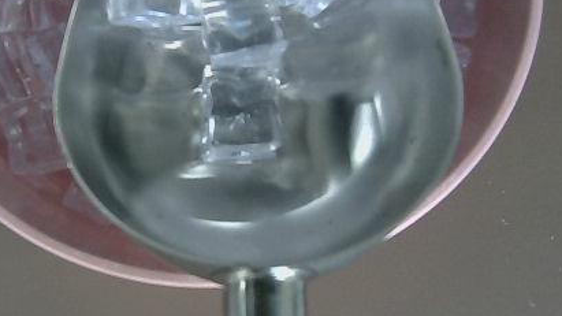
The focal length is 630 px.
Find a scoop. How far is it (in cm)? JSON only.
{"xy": [368, 100], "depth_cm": 17.3}
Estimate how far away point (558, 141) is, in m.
0.276
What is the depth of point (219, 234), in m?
0.152
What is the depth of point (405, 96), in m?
0.176
